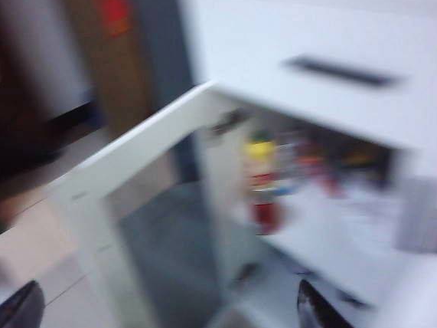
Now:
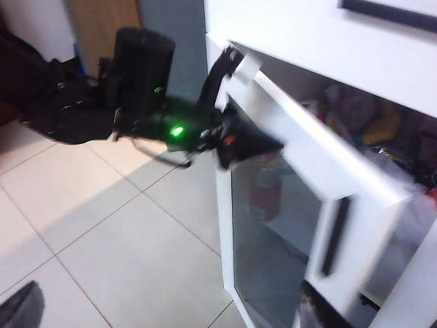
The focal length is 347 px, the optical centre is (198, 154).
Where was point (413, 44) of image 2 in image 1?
[345, 88]
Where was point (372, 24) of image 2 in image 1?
[316, 75]
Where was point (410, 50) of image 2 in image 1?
[344, 91]
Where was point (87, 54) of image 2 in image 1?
[100, 99]
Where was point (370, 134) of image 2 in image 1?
[350, 158]
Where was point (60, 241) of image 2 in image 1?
[78, 271]
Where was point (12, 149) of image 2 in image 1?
[31, 187]
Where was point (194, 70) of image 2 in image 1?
hidden
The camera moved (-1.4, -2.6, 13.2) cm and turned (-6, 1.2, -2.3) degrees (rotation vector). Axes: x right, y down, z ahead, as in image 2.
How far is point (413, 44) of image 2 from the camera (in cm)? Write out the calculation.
In image 1: (345, 88)
Lens distortion: small
Without the rotation = (345, 88) rotated by (6, -1.2, 2.3) degrees = (343, 56)
Shift in x = 343 - 413 = -70 px
Pixels from centre = 343 - 198 = 145 px
Depth = (focal length * move right - pixels from centre * move ahead) / shift = (347 * (-1.4) - 145 * 13.2) / (-70) = (-485.8 - 1914) / (-70) = -2399.8 / (-70) = 34.3 cm
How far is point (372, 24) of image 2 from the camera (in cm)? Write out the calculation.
In image 1: (316, 75)
Lens distortion: small
Without the rotation = (316, 75) rotated by (6, -1.2, 2.3) degrees = (315, 41)
Shift in x = 315 - 372 = -57 px
Pixels from centre = 315 - 198 = 117 px
Depth = (focal length * move right - pixels from centre * move ahead) / shift = (347 * (-1.4) - 117 * 13.2) / (-57) = (-485.8 - 1544.4) / (-57) = -2030.2 / (-57) = 35.6 cm
